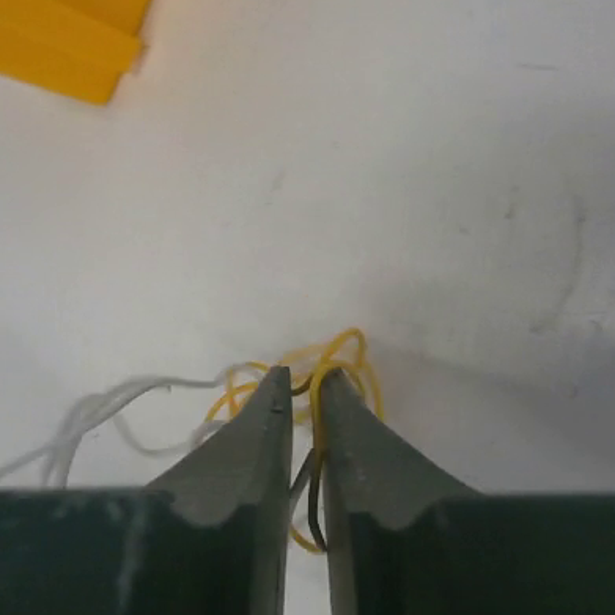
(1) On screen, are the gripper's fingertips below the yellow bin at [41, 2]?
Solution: yes
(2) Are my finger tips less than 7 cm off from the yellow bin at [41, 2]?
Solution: no
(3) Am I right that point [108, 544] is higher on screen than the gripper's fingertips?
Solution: no
